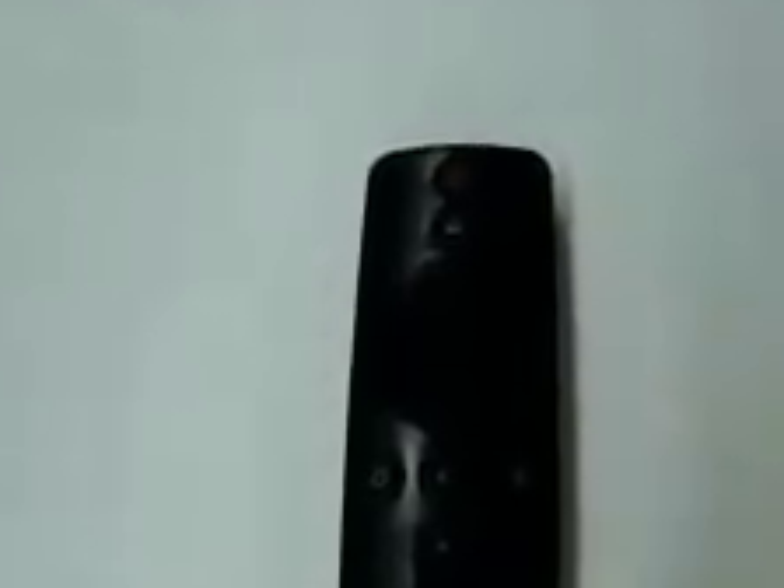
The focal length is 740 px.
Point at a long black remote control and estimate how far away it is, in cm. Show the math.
Position in the image: (449, 554)
Endpoints: (345, 547), (562, 557)
Size in the image = √((562 − 345)² + (557 − 547)²) = 217 px
Actual size ≈ 3.5 cm
Distance = focal length × actual size ÷ size in the image = 740 × 3.5 ÷ 217 = 11.9 cm
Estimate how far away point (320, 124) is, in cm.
16.1
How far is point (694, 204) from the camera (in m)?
0.151
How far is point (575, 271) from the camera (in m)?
0.148
